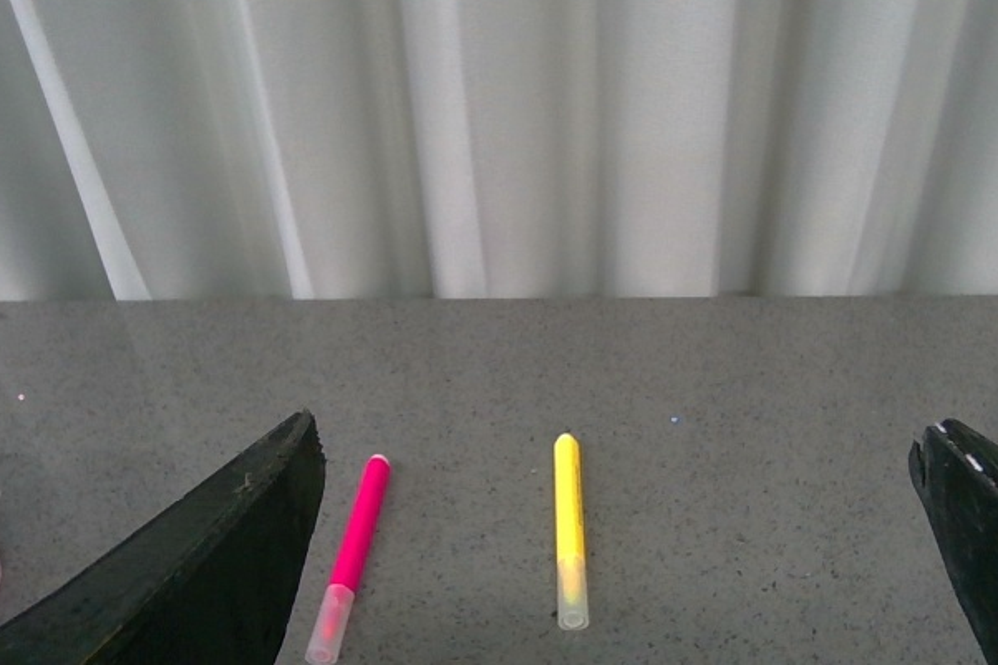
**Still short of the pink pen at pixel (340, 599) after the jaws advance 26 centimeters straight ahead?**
no

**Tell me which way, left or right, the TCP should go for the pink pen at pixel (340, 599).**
Left, I think.

